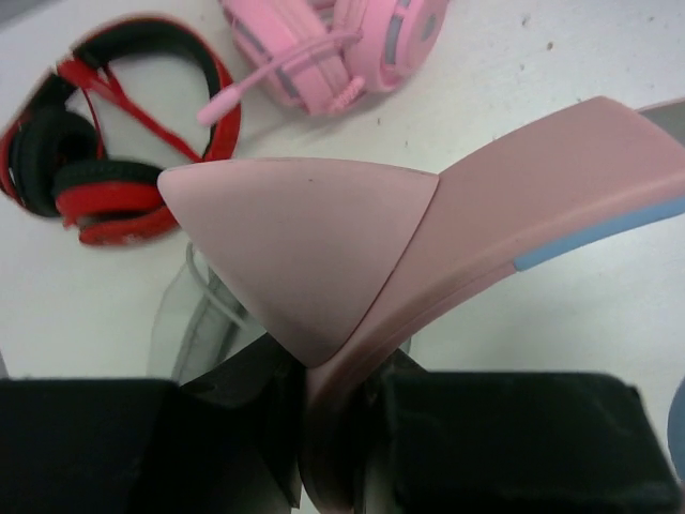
<question>Checking: how far is the surface at (179, 313) from my camera right now?
1. 0.280 m
2. 0.419 m</question>
<answer>1</answer>
<question>Depth reading at the surface at (56, 132)?
1. 0.144 m
2. 0.315 m
3. 0.066 m</question>
<answer>2</answer>
<question>closer to camera: the surface at (600, 130) or the surface at (318, 86)?
1. the surface at (318, 86)
2. the surface at (600, 130)</question>
<answer>2</answer>
<question>Can you see whether the surface at (246, 179) or the surface at (211, 64) is farther from the camera?
1. the surface at (246, 179)
2. the surface at (211, 64)</question>
<answer>2</answer>
<question>Find the distance between the surface at (146, 70) and the camera.
1. 0.122 m
2. 0.367 m
3. 0.212 m</question>
<answer>2</answer>
<question>The surface at (179, 313) from the surface at (146, 70), distance?
1. 0.037 m
2. 0.068 m
3. 0.231 m
4. 0.126 m</question>
<answer>3</answer>
